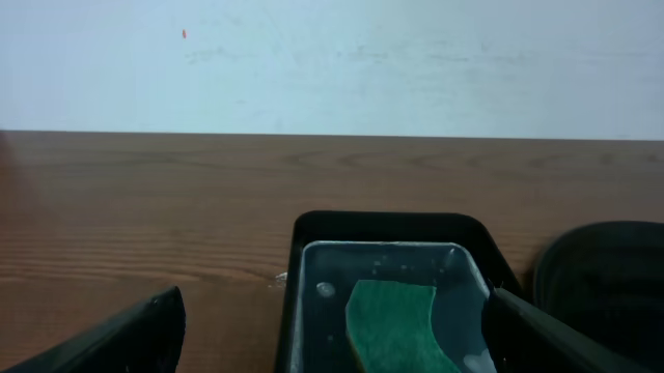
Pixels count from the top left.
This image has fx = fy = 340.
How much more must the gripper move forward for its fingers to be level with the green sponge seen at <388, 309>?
11.9cm along the approach axis.
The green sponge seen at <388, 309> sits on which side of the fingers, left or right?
It's right for the green sponge seen at <388, 309>.
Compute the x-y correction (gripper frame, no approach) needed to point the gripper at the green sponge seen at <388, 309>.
Go 4.2cm right and 12.5cm down.
